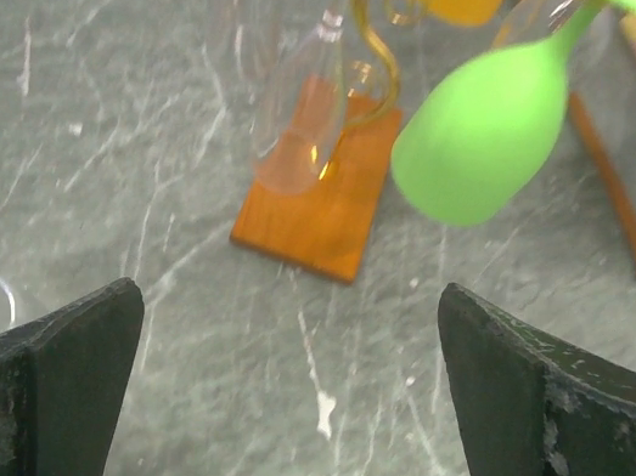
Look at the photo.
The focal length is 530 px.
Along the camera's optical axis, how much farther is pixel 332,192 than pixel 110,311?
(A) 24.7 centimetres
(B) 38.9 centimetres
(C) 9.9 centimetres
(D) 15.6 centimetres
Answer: B
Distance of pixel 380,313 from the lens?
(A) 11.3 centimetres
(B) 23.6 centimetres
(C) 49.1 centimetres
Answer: C
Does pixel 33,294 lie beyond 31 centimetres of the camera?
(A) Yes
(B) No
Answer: A
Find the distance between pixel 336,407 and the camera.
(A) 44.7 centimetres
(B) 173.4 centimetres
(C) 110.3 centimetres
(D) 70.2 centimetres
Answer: A
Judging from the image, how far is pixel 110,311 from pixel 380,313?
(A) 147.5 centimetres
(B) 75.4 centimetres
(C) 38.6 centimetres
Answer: C
